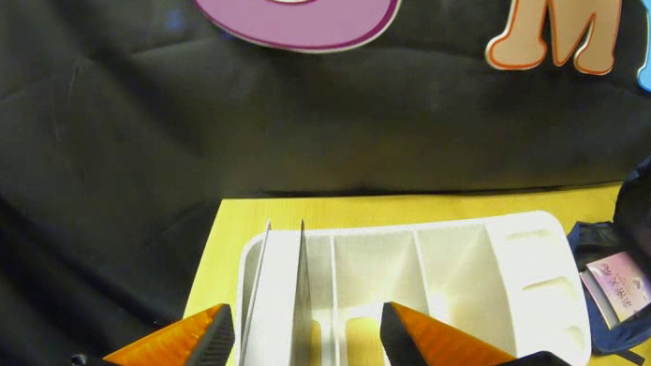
Operator: Which is closer to the camera if you compare the spot at pixel x=383, y=144 and the spot at pixel x=337, y=65?
Robot: The spot at pixel x=337, y=65
Operator: Say the depth of the white bookshelf at pixel x=460, y=282.
Robot: 31.7 cm
Operator: What's the distance to the spot at pixel x=278, y=333 from the camera position?
Robot: 15.3 cm
Operator: How far is the spot at pixel x=554, y=169 from me, looking through this camera?
Robot: 48.0 cm
